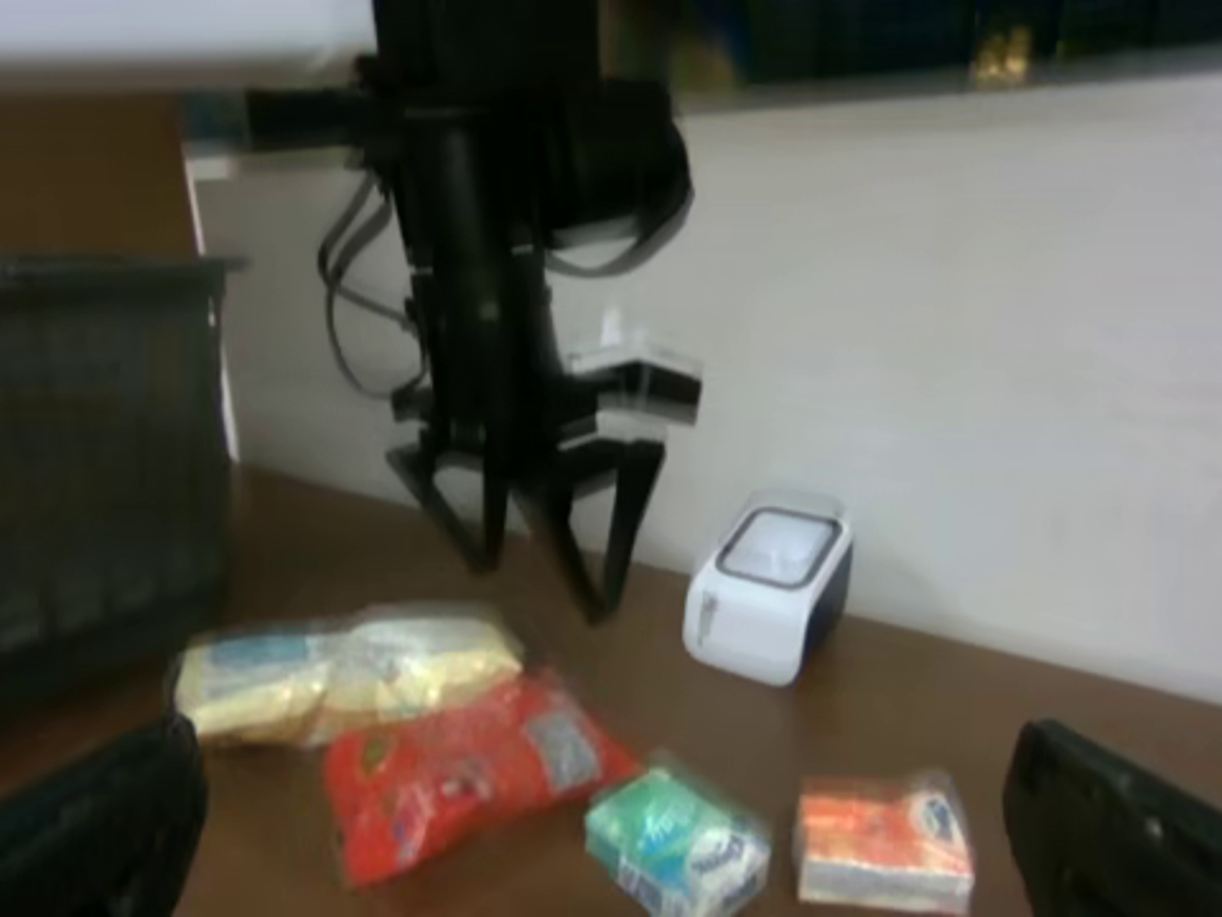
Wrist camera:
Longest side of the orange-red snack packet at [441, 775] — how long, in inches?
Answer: Approx. 5.5 in.
